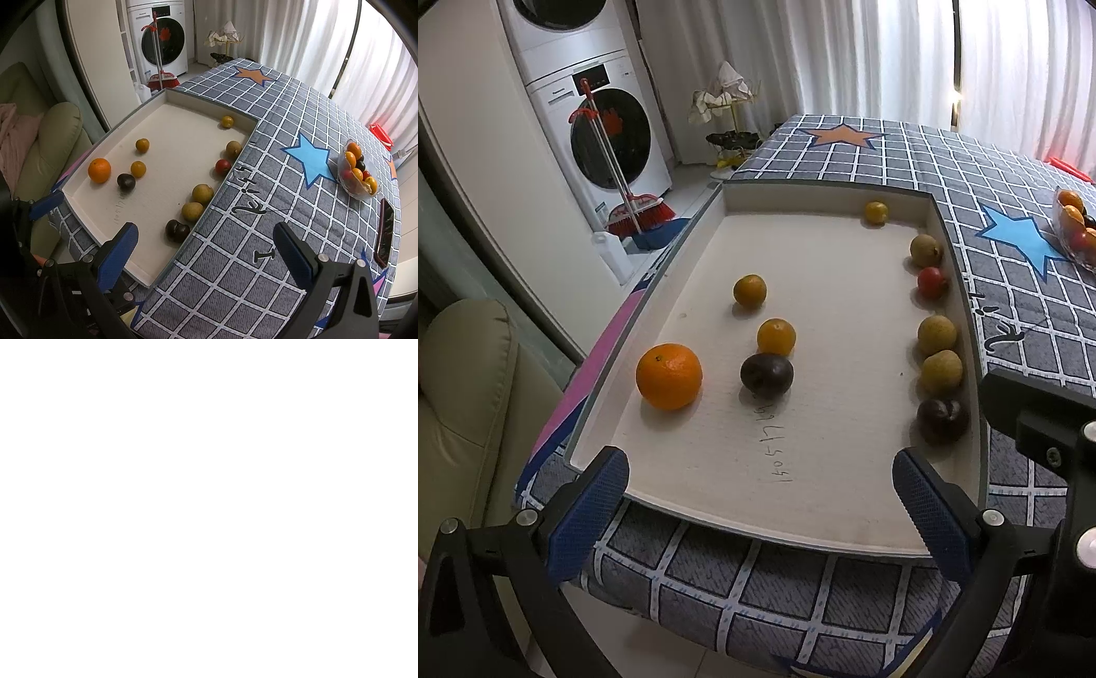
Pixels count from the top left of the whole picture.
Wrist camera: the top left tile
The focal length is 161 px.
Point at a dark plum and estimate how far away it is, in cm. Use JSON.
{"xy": [177, 230], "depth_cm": 17.0}
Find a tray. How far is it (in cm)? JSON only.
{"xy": [146, 276], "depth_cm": 15.6}
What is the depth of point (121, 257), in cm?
7.8
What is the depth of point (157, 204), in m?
0.206
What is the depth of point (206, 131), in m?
0.274
